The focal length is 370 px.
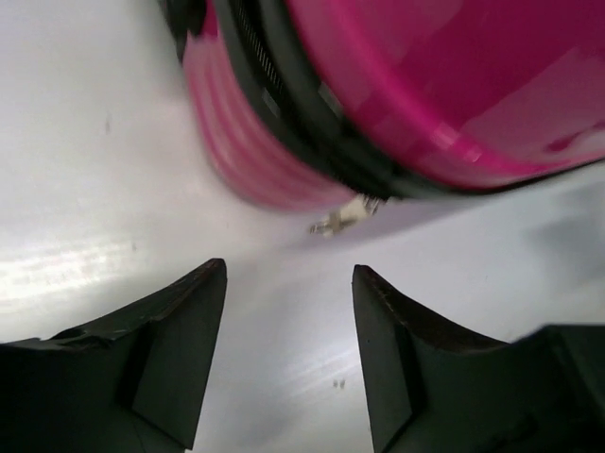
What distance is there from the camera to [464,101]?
9.2cm

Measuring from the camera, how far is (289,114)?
120 millimetres

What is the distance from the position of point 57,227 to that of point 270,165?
116 mm

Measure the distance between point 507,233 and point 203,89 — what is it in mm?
293

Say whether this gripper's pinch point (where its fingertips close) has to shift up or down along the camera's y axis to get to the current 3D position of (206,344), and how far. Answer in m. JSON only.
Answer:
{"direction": "down", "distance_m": 0.022}

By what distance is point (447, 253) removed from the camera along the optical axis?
0.986 feet

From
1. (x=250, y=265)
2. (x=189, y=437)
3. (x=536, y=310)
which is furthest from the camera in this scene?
(x=536, y=310)

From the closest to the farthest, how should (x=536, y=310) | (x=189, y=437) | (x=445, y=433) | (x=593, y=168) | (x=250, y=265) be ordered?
(x=445, y=433) → (x=189, y=437) → (x=250, y=265) → (x=536, y=310) → (x=593, y=168)

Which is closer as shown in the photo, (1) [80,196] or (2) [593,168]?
(1) [80,196]

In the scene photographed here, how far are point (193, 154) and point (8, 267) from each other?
10.8 centimetres

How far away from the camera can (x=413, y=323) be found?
3.35 inches

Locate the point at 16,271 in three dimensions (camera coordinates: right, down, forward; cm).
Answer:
(-13.6, 2.0, 17.5)

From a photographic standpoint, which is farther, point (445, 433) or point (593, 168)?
point (593, 168)

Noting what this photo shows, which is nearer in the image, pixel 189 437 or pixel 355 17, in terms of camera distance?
pixel 355 17

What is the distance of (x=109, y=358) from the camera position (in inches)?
2.48

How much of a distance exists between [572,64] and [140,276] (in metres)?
0.197

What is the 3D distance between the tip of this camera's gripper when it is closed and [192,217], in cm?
9.1

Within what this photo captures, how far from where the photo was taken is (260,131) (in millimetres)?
142

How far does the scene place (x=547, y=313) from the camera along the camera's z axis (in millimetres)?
345

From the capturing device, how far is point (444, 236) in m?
0.302

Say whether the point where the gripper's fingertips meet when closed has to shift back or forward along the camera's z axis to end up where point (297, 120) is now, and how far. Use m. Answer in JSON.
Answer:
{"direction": "back", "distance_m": 0.030}

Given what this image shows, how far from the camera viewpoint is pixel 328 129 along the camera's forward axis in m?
0.113

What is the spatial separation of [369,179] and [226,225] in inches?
4.85

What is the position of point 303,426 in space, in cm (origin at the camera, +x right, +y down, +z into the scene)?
(0.1, 12.0, 22.5)

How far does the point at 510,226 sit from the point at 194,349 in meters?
0.325

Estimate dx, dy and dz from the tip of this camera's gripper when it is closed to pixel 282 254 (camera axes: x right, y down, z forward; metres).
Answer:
(-0.007, -0.001, 0.088)

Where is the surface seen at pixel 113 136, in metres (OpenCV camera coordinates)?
(-0.104, -0.052, 0.204)
